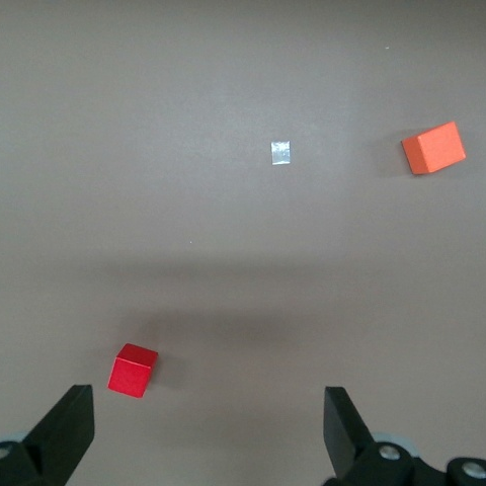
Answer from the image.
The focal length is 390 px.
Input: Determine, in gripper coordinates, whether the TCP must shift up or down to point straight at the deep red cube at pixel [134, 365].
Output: down
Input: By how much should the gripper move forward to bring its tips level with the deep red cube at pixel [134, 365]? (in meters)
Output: ~0.336 m
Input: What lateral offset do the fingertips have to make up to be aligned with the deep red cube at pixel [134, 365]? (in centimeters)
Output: 12.2 cm left
